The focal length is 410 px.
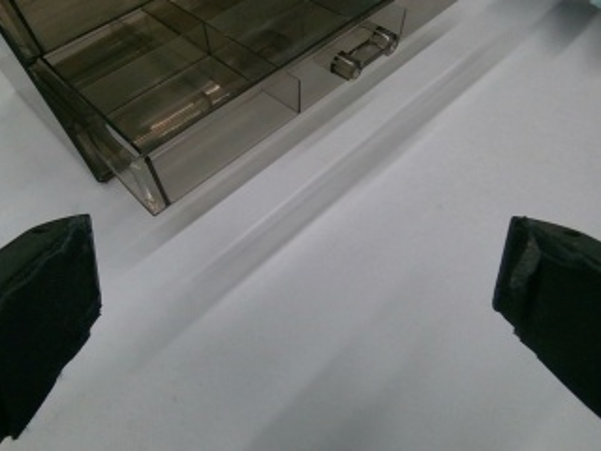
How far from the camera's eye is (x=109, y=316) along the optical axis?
16.5 cm

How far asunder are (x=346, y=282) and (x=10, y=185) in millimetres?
189

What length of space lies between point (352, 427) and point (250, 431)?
0.113 feet

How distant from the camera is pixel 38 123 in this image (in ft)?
0.793

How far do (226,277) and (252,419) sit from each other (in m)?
0.058

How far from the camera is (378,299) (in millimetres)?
166

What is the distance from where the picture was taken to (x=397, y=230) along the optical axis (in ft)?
0.605

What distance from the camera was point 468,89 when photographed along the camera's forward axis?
0.781 feet

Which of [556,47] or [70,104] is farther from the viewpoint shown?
[556,47]

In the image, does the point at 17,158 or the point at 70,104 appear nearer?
the point at 70,104

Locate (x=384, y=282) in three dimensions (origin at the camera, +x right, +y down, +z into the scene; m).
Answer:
(0.034, 0.023, 0.170)

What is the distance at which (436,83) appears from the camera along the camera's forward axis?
0.243 metres

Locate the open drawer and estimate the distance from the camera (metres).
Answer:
[177,93], 0.211 metres

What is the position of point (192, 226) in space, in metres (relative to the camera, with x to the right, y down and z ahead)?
(-0.052, 0.000, 0.190)

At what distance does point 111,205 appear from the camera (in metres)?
0.200

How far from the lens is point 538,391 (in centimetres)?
14.4

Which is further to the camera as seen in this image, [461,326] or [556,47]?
[556,47]

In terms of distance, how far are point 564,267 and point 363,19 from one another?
0.459 ft
